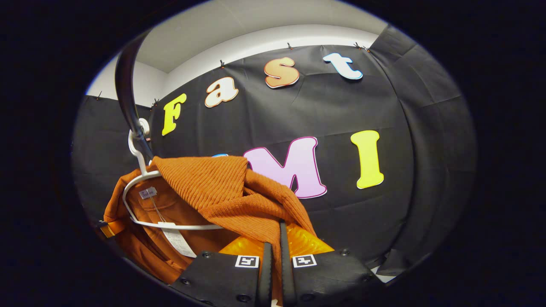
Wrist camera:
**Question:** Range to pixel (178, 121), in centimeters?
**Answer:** I'd estimate 71.3 cm.

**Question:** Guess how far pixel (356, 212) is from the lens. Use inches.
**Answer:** It's about 19.4 in away.

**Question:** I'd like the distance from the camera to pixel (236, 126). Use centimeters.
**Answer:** Looks like 64.0 cm.

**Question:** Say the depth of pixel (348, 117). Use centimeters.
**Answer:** I'd say 53.5 cm.

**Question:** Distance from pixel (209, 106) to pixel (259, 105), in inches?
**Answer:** Around 12.4 in.

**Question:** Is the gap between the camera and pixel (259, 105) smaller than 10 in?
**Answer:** No

